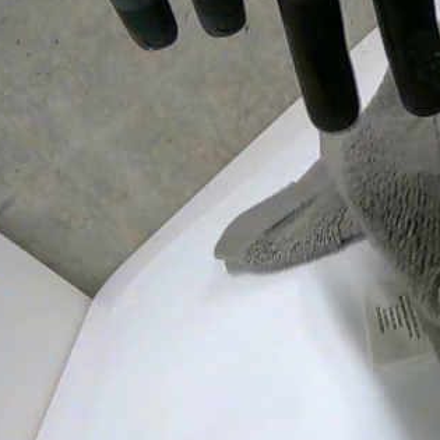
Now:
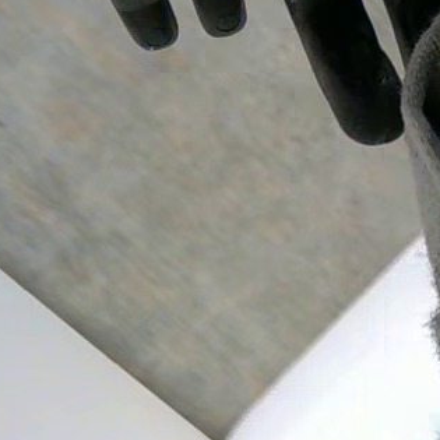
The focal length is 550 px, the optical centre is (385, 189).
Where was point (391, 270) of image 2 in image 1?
[290, 110]
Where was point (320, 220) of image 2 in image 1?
[204, 45]
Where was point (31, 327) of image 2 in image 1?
out of view
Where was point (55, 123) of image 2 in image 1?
out of view
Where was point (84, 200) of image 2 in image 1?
out of view
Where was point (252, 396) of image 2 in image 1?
[129, 245]
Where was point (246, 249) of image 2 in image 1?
[113, 75]
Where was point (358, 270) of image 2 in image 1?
[252, 109]
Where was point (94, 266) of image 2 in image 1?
out of view
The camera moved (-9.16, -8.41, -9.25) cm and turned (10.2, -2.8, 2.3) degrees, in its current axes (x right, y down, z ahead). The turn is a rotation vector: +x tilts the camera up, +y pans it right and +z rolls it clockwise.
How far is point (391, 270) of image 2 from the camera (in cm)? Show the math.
In image 1: (290, 110)
Lens distortion: small
Without the rotation = (290, 110) rotated by (-10.2, 2.8, -2.3) degrees = (317, 212)
Disparity in x = 317 - 391 = -74 px
Pixels from centre = 317 - 385 = -68 px
Depth = (focal length · move right - pixels from centre · move ahead) / disparity = (550 · (-9.16) - (-68) · (-9.25)) / (-74) = (-5038 - 629) / (-74) = -5667 / (-74) = 76.6 cm
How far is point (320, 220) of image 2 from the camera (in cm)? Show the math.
In image 1: (204, 45)
Lens distortion: small
Without the rotation = (204, 45) rotated by (-10.2, 2.8, -2.3) degrees = (235, 154)
Disparity in x = 235 - 320 = -85 px
Pixels from centre = 235 - 385 = -150 px
Depth = (focal length · move right - pixels from centre · move ahead) / disparity = (550 · (-9.16) - (-150) · (-9.25)) / (-85) = (-5038 - 1387.5) / (-85) = -6425.5 / (-85) = 75.6 cm
